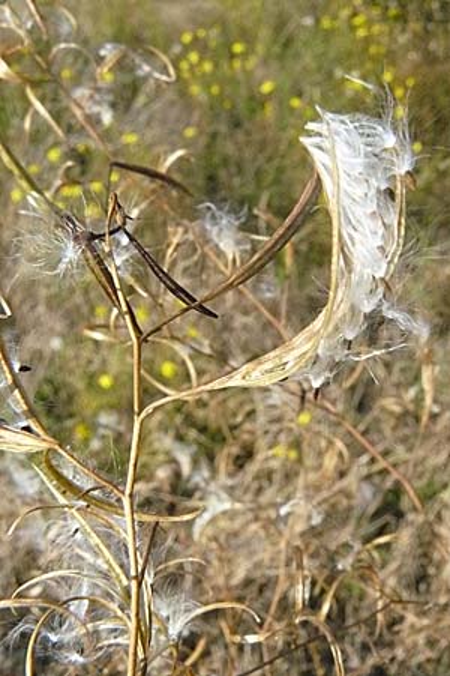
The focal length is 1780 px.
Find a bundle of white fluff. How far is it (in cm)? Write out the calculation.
Pixel: (356, 253)
Edge pixels: (308, 385), (389, 108)
Size in the image = √((389 - 308)² + (385 - 108)²) = 289 px
Real size ≈ 2.7 cm
Distance from the camera = focal length × real size / size in the image = 1780 × 2.7 / 289 = 16.6 cm
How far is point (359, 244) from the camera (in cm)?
16.4
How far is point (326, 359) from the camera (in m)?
0.174
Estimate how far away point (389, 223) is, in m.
0.169
